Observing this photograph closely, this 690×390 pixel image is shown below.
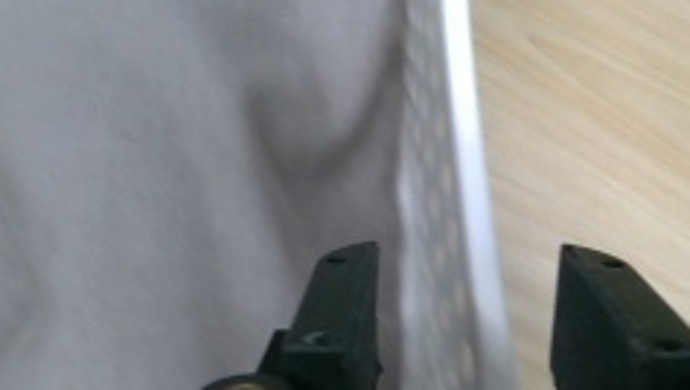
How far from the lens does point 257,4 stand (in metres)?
0.211

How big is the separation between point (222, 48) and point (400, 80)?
5.7 centimetres

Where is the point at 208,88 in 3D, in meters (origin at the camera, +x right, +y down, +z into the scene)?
(-0.040, -0.031, 0.195)

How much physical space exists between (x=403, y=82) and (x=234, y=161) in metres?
0.063

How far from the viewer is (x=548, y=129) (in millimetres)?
217

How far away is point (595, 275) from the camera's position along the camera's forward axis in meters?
0.087

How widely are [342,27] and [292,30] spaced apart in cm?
1.6

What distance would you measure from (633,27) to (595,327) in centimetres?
18.5

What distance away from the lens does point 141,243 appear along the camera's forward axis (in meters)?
0.179

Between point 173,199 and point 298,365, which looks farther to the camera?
point 173,199

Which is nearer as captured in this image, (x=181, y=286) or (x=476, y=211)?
(x=476, y=211)

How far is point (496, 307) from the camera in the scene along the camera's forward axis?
9.5 cm

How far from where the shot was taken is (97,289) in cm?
17.6

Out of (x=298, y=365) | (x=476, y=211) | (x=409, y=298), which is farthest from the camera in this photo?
(x=409, y=298)

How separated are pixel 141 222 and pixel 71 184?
0.075ft

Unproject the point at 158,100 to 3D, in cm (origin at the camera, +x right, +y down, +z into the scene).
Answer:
(-5.3, -2.7, 19.2)

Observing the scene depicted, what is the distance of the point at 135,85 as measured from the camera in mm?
193

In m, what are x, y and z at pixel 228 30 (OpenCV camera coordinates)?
(-0.035, -0.051, 0.205)

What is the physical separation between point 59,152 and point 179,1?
58mm

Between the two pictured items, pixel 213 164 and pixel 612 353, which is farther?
pixel 213 164

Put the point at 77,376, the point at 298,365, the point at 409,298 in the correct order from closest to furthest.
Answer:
the point at 298,365, the point at 77,376, the point at 409,298

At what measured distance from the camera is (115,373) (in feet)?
0.556

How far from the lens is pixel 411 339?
7.50 inches
